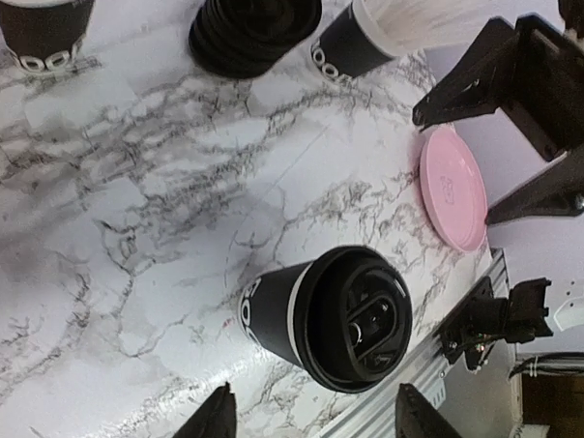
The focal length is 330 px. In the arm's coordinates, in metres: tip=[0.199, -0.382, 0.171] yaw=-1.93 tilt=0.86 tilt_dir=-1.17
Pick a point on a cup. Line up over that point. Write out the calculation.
Cup: pixel (333, 313)
Spot straight below the gripper: (171, 327)
Error right in the picture ≈ 0.049 m
Error up in the picture ≈ 0.020 m
Picture right, in the arm's axes = (cos(yaw), sin(yaw)) = (cos(-1.93), sin(-1.93)) = (-0.352, -0.936)
Picture up, in the arm's axes = (-sin(yaw), cos(yaw)) = (0.936, -0.352)
Move = error right * picture right + error up * picture up = 0.049 * (-0.352, -0.936) + 0.020 * (0.936, -0.352) = (0.001, -0.053) m
Target = tip + move = (0.199, -0.382) + (0.001, -0.053) = (0.200, -0.435) m
Length of the move = sqrt(0.001^2 + (-0.053)^2) = 0.053 m
Lined up already (within 0.02 m)? 0.053 >= 0.02, so no
